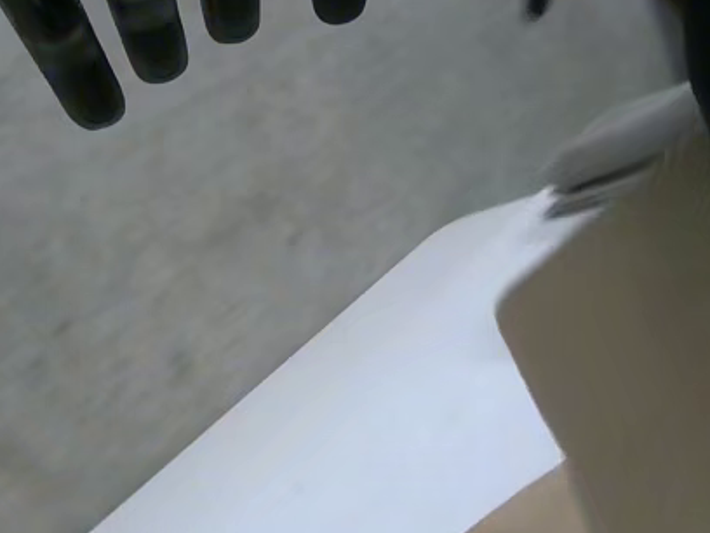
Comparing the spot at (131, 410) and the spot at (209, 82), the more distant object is the spot at (209, 82).
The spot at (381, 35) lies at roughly 97cm from the camera.
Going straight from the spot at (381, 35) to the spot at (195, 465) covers 64cm.
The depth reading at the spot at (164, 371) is 69cm.
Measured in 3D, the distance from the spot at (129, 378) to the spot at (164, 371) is 4cm.
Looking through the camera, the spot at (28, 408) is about 61cm away.
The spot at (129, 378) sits 67cm from the camera.
